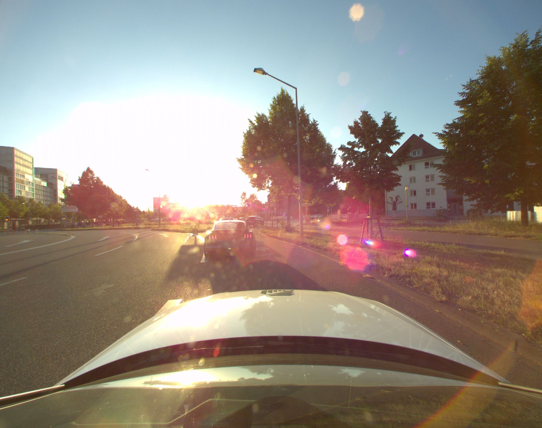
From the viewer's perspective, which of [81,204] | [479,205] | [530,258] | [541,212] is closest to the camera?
[530,258]

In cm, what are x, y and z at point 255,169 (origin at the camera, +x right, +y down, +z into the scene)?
(-156, -336, 1607)

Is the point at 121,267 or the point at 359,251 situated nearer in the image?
the point at 121,267

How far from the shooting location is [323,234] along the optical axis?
13762 mm

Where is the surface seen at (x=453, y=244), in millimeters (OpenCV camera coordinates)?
(7338, 1287, 8310)

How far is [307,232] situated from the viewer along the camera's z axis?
1616cm

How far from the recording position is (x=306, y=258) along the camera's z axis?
7151 millimetres

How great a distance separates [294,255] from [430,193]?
51.4 m

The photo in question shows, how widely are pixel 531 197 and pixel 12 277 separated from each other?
20.5m

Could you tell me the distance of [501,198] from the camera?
10.7m

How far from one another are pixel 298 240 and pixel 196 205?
18124 mm

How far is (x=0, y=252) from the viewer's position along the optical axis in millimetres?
9625

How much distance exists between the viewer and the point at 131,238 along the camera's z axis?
1518cm

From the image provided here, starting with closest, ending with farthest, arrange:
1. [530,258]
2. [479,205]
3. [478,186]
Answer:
1. [530,258]
2. [478,186]
3. [479,205]

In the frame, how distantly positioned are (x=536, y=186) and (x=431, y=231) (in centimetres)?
468

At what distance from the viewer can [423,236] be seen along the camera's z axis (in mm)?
10975

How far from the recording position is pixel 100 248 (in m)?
10.3

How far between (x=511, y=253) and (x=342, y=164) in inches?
249

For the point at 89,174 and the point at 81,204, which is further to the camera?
the point at 89,174

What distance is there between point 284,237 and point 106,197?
5804 cm

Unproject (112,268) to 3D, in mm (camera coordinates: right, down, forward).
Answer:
(-4897, 1662, 6126)

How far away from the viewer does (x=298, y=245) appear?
10.3 m

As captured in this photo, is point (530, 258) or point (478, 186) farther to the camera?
point (478, 186)
